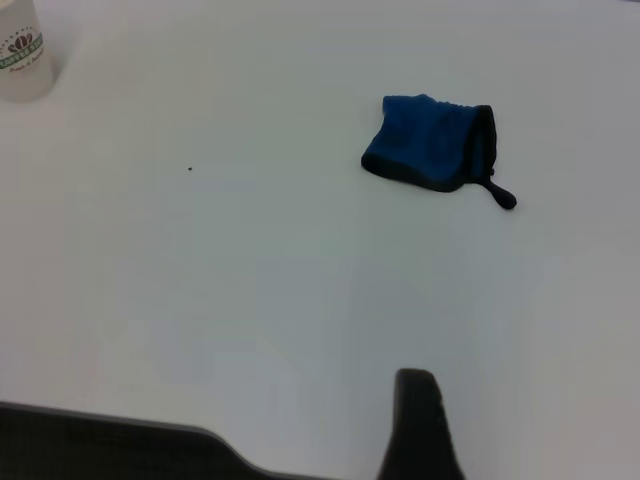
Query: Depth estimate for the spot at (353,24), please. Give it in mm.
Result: The spot at (353,24) sits about 619 mm away.
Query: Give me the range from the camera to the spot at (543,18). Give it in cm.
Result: It's 62.2 cm away.
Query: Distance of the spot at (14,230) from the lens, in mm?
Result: 482 mm, roughly.
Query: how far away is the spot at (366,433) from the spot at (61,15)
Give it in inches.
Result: roughly 20.0 in
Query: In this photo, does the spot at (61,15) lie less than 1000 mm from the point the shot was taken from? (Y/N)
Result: Y
